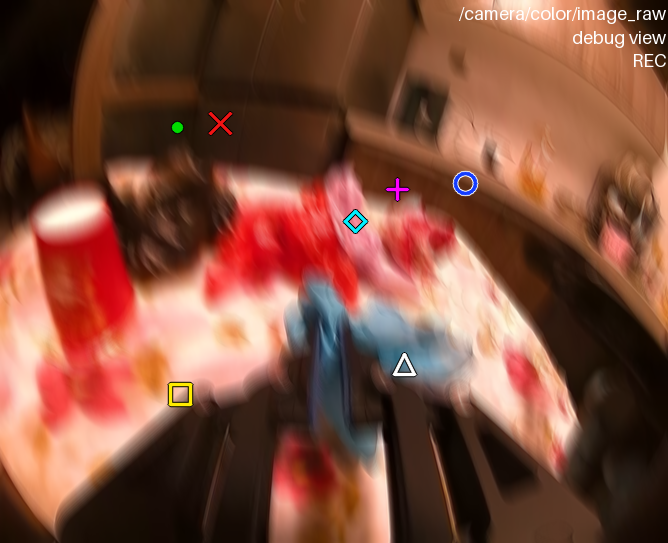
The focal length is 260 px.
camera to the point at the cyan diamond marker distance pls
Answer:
217mm.
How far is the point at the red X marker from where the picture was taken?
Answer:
The camera is 900mm from the point at the red X marker.
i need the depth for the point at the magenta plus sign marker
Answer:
Approximately 868mm.
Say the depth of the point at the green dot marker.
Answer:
942mm.
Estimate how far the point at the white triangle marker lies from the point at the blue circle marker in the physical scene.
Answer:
836mm
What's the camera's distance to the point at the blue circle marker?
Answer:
The point at the blue circle marker sits about 750mm away.
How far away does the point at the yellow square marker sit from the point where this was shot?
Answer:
About 107mm from the camera.
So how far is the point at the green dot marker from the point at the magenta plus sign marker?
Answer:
Roughly 1073mm.
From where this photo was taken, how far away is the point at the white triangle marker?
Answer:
I'd say 111mm.
